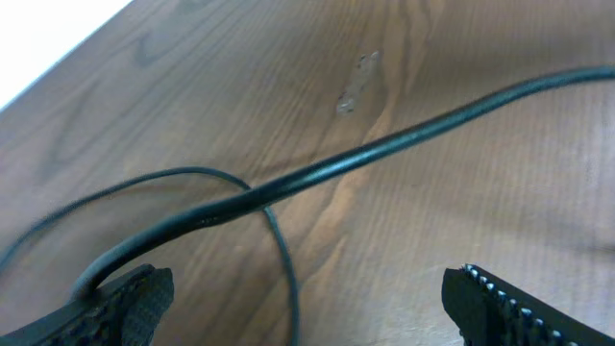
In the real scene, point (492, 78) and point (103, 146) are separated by 34 cm, point to point.
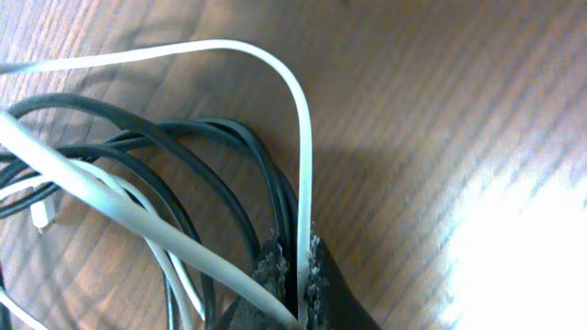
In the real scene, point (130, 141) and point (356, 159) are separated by 9 cm, point to point.
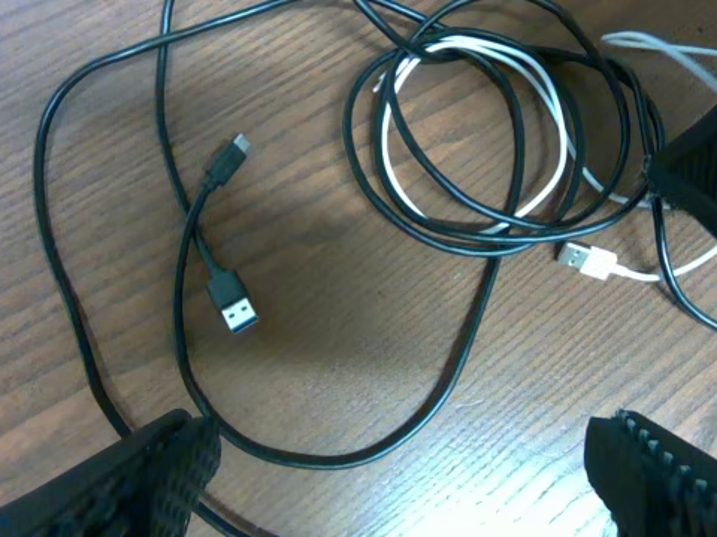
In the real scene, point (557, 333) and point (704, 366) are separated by 7 cm, point to point.
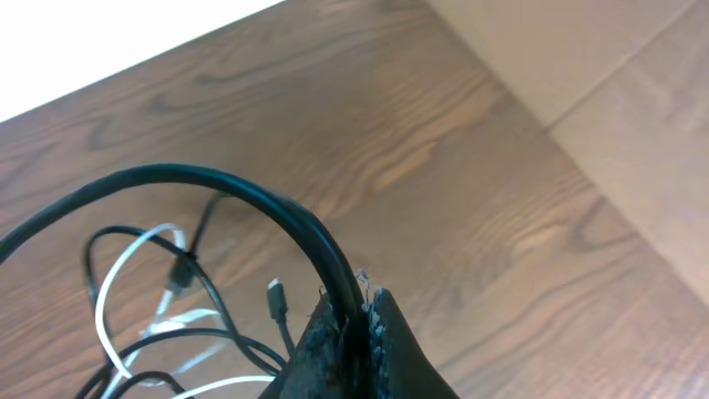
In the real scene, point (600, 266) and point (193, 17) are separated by 65 cm, point to point.
